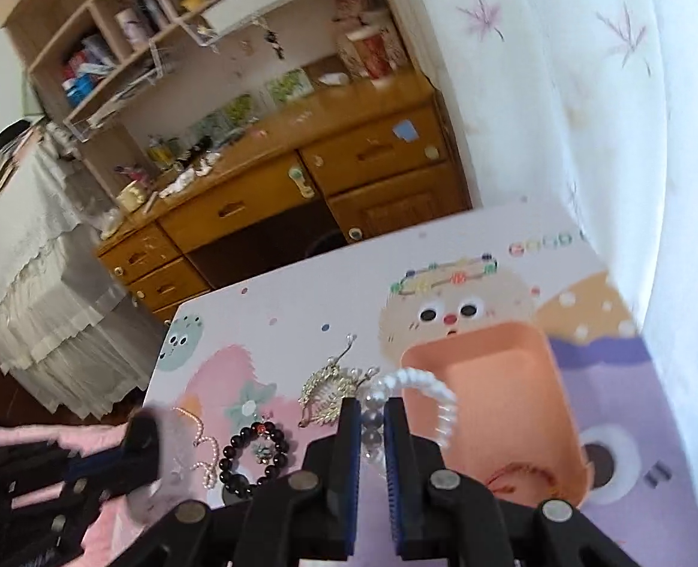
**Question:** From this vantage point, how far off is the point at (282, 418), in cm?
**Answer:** It's 38.0cm away.

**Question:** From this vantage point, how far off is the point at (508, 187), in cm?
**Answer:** It's 49.9cm away.

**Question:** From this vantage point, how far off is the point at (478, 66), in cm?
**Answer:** It's 39.2cm away.

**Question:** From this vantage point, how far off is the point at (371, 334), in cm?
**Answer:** It's 41.1cm away.

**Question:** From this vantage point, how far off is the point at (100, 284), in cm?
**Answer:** It's 116.8cm away.

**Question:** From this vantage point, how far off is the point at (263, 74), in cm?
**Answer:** It's 117.0cm away.

